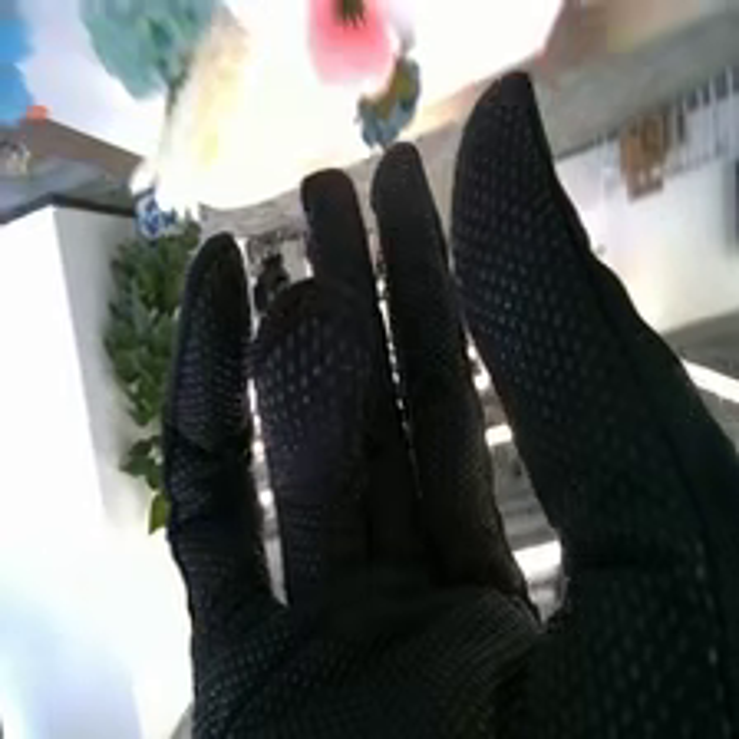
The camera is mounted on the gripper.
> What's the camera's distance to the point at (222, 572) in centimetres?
Around 10.0 cm.
